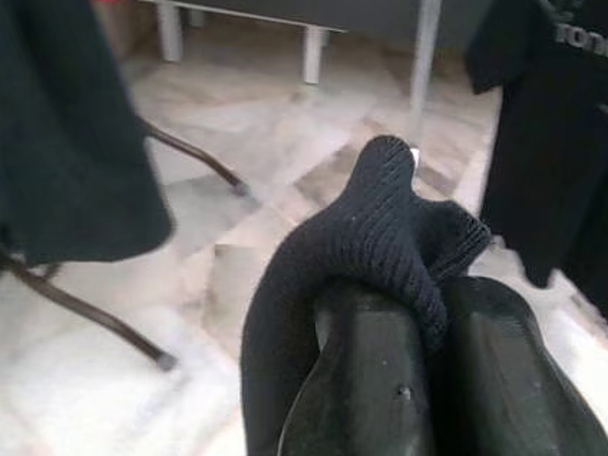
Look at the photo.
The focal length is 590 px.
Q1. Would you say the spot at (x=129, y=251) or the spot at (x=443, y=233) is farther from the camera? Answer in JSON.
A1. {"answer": "spot at (x=129, y=251)"}

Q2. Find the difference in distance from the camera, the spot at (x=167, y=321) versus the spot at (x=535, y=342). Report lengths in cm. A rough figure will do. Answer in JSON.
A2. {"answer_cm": 98}

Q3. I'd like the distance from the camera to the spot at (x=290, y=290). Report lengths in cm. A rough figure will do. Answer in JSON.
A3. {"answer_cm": 9}

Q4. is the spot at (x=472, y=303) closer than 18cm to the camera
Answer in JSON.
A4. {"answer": true}

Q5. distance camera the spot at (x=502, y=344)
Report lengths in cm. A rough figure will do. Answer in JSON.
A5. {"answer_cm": 7}

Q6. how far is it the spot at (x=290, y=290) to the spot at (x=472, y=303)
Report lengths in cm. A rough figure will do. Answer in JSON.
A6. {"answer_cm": 3}

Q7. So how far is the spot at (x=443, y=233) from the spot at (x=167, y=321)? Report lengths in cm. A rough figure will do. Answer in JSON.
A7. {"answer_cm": 100}

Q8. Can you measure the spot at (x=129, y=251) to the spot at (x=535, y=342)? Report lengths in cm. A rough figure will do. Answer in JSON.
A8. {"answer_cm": 40}

